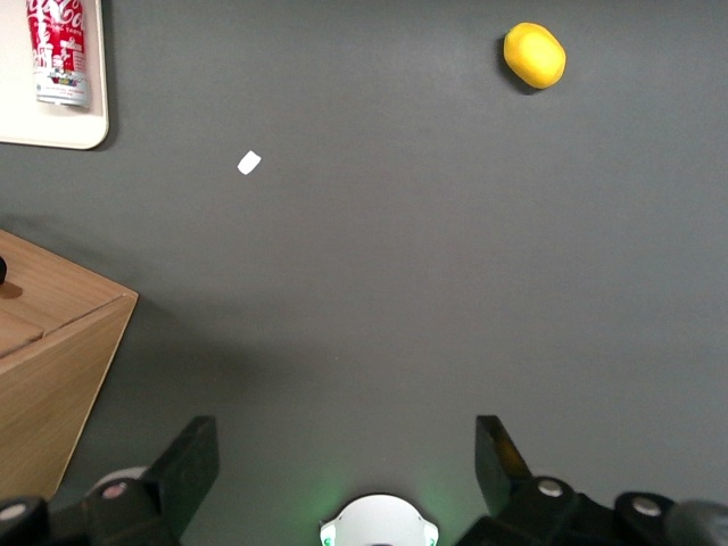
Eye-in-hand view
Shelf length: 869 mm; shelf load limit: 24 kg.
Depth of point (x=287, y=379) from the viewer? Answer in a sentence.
From the lens, point (x=287, y=379) is about 63.3 cm away.
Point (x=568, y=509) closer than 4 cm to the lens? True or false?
false
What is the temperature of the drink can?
The photo can't show how warm or cold the can is.
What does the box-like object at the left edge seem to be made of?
It seems to be made of wood.
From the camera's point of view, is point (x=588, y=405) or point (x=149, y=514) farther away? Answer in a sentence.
Depth comparison of point (x=149, y=514) and point (x=588, y=405): the farther is point (x=588, y=405).
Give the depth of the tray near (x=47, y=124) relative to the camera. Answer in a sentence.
The camera is separated from the tray near (x=47, y=124) by 54.3 cm.
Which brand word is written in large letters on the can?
Coca-Cola
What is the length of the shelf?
The shelf is 869 mm long.
